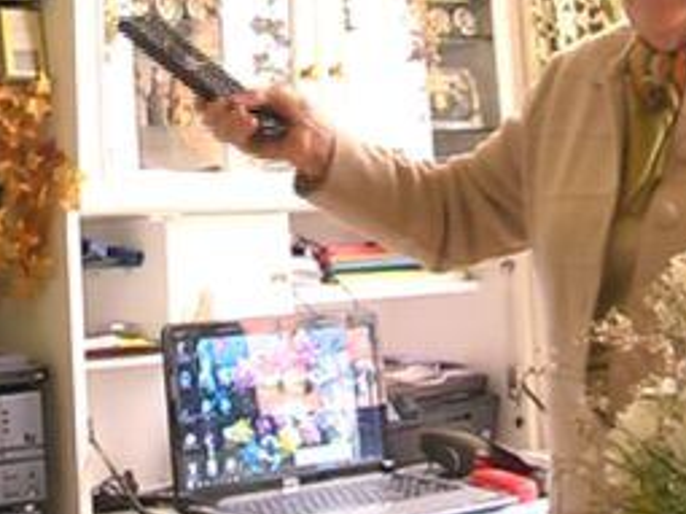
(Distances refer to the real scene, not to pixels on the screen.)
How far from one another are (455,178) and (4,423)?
0.94 metres

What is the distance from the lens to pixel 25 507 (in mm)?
2386

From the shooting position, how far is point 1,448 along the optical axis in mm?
2348

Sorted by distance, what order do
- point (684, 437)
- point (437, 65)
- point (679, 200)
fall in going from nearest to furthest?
point (684, 437) → point (679, 200) → point (437, 65)

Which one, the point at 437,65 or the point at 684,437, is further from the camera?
the point at 437,65

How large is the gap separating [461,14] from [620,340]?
2168 mm

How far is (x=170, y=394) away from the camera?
242 centimetres

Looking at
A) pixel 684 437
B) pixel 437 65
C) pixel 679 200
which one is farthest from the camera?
pixel 437 65

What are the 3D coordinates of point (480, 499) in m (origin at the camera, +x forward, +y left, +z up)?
(2.52, -0.23, -0.41)

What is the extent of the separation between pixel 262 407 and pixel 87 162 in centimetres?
54

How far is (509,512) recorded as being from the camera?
251cm

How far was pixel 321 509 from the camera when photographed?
2422mm

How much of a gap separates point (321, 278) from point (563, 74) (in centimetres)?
114

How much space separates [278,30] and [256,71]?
94 mm

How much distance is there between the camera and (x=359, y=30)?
2.81 metres

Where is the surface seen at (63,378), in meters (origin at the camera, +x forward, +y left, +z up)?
(2.43, 0.49, -0.21)

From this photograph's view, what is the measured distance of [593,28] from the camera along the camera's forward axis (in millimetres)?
3159

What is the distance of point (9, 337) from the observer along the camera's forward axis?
8.46ft

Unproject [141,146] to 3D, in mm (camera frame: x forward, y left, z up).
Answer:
(2498, 362, 197)

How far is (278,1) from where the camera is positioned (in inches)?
106

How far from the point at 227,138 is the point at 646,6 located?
1.76 ft

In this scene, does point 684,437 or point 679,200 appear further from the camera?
point 679,200
